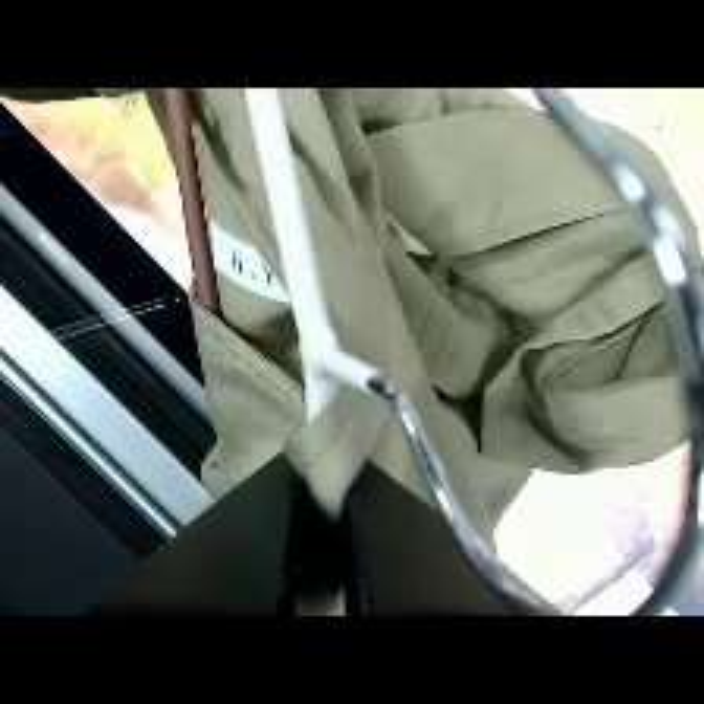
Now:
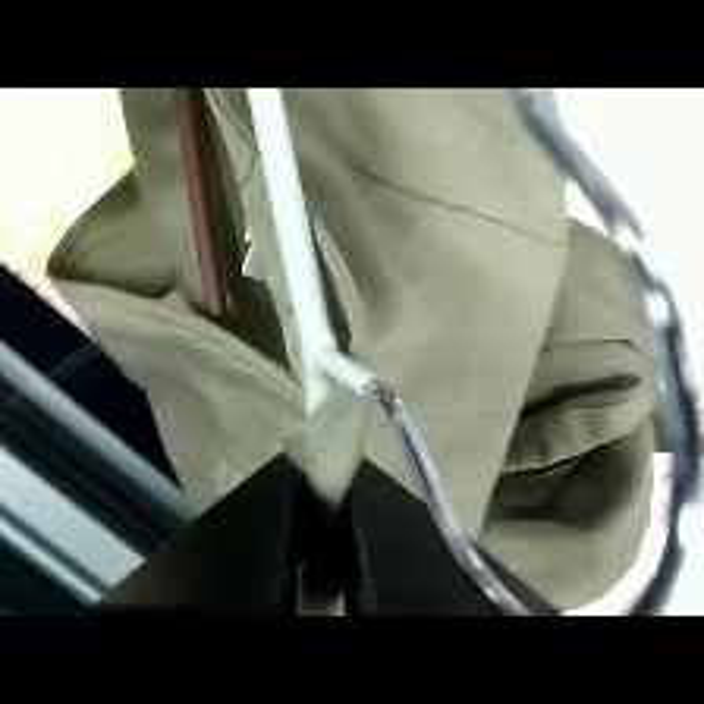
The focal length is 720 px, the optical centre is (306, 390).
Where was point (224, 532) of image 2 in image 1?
on the gripper
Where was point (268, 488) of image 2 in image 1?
on the gripper
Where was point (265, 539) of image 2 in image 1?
on the gripper
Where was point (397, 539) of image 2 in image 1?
on the gripper
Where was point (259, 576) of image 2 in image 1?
on the gripper
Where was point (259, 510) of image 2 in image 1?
on the gripper
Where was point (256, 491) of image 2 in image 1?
on the gripper
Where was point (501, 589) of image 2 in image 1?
on the gripper
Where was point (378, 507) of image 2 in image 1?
on the gripper
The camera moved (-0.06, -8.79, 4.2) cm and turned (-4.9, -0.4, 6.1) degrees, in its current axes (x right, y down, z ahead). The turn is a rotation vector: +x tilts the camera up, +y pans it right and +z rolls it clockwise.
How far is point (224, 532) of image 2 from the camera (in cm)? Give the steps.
In image 1: it moves with the camera, so can't triangulate
Estimated depth ≈ 11.7 cm
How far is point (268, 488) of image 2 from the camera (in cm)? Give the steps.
In image 1: it moves with the camera, so can't triangulate
Estimated depth ≈ 13.6 cm
